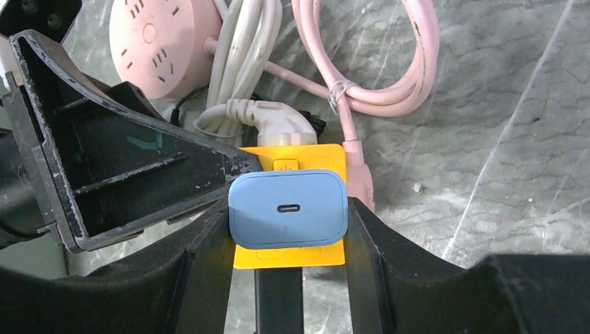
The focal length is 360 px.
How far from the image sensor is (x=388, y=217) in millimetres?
218

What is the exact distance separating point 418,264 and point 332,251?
0.10m

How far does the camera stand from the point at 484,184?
18.6 centimetres

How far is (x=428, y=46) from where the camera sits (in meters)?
0.14

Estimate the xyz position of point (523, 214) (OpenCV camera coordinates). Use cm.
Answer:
(11.7, 2.4, 17.7)

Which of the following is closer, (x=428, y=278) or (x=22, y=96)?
(x=428, y=278)

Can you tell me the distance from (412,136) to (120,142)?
0.502ft

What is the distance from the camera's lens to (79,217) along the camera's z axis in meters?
0.15

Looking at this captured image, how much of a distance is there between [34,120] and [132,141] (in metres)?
0.04

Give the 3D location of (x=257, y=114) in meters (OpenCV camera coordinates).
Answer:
(-0.021, -0.030, 0.203)

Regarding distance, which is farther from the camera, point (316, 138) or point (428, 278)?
point (316, 138)

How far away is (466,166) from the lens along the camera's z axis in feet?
0.62

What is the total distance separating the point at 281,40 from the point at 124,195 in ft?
0.47

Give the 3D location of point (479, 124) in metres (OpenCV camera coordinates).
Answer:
(0.097, -0.022, 0.183)

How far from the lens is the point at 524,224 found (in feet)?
0.58

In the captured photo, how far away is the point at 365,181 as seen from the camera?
0.637 feet

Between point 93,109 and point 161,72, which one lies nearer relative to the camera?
point 93,109

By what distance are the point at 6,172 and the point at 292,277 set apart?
0.497 ft

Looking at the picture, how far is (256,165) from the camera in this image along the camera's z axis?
0.552ft

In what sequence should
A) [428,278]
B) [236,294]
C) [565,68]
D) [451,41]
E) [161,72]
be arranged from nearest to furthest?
[428,278] → [565,68] → [451,41] → [161,72] → [236,294]

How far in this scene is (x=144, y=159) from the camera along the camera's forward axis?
0.551 feet

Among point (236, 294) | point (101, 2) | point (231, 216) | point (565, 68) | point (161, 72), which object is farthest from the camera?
point (101, 2)

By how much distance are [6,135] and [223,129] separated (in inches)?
4.44
